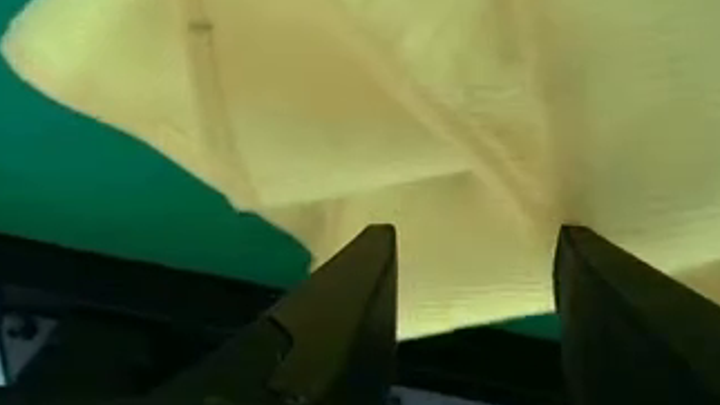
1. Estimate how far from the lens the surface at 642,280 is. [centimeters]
8.4 cm.
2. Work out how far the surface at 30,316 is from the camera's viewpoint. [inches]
7.9 in.
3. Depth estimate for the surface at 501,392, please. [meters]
0.189 m.
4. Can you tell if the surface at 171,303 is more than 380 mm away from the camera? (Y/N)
N.
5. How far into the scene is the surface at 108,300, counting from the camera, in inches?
7.7 in.
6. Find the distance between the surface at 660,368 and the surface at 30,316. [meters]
0.177 m.
